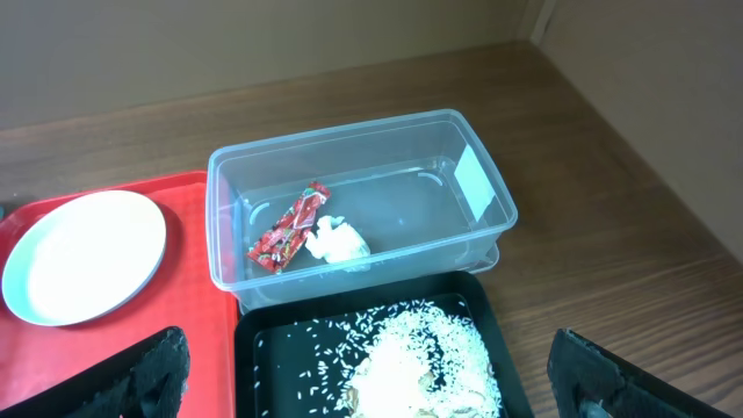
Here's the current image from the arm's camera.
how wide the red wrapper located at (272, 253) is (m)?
0.042 metres
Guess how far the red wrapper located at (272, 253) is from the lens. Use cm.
45.5 centimetres
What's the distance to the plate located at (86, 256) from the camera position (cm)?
47.0 centimetres
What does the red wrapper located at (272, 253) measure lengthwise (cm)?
12.9 centimetres
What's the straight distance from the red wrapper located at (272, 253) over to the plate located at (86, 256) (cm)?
24.0 centimetres
